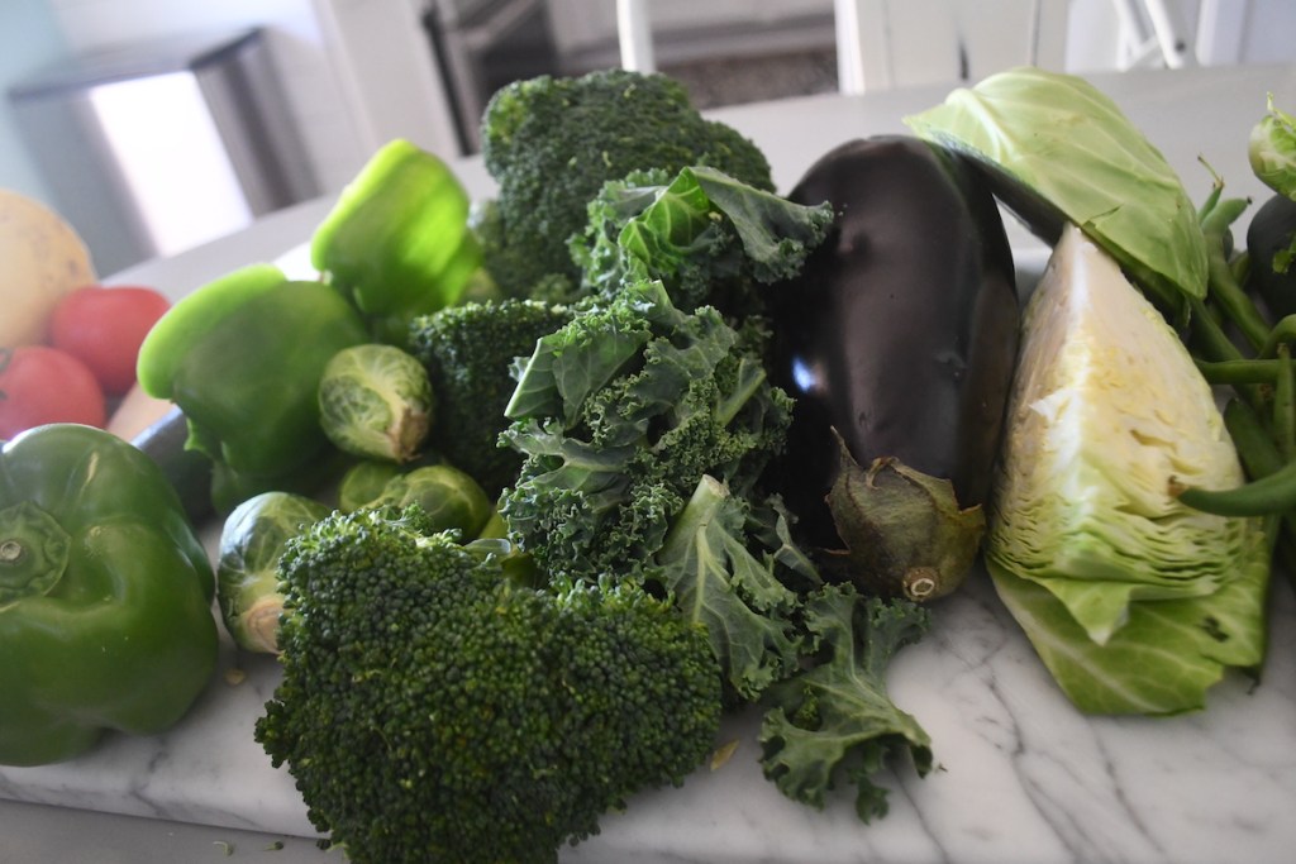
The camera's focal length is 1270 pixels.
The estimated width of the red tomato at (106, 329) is 5.1 cm.
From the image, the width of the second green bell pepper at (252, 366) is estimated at 7.0 cm.
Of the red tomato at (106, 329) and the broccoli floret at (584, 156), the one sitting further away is the red tomato.
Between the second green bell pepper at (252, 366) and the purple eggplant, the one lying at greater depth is the second green bell pepper.
